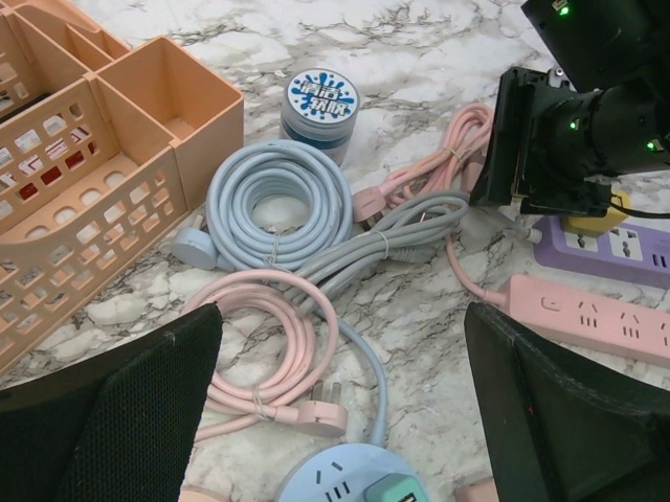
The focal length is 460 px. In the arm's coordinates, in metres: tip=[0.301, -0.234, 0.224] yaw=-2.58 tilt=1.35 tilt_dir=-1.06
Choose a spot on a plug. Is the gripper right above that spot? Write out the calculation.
Plug: at (322, 417)
Where the gripper would land: (290, 405)
Gap right in the picture ≈ 0.021 m
Gap up in the picture ≈ -0.010 m
Picture right, in the arm's axes = (cos(yaw), sin(yaw)) = (cos(-2.58), sin(-2.58)) = (-0.846, -0.533)
Picture up, in the arm's axes = (-sin(yaw), cos(yaw)) = (0.533, -0.846)
Move = gap right * picture right + gap up * picture up = 0.021 * (-0.846, -0.533) + (-0.010) * (0.533, -0.846) = (-0.023, -0.003) m
New position = tip + move = (0.301, -0.234) + (-0.023, -0.003) = (0.278, -0.237) m
Length of the move = sqrt((-0.023)^2 + (-0.003)^2) = 0.023 m
Lined up (within 0.02 m)? 0.023 >= 0.02, so no
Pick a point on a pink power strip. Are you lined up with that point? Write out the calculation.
Pink power strip: at (584, 319)
Where the gripper would land: (290, 405)
Gap right in the picture ≈ 0.246 m
Gap up in the picture ≈ 0.078 m
Picture right, in the arm's axes = (cos(yaw), sin(yaw)) = (cos(-2.58), sin(-2.58)) = (-0.846, -0.533)
Picture up, in the arm's axes = (-sin(yaw), cos(yaw)) = (0.533, -0.846)
Move = gap right * picture right + gap up * picture up = 0.246 * (-0.846, -0.533) + 0.078 * (0.533, -0.846) = (-0.167, -0.197) m
New position = tip + move = (0.301, -0.234) + (-0.167, -0.197) = (0.134, -0.431) m
Length of the move = sqrt((-0.167)^2 + (-0.197)^2) = 0.258 m
Lined up (within 0.02 m)? 0.258 >= 0.02, so no
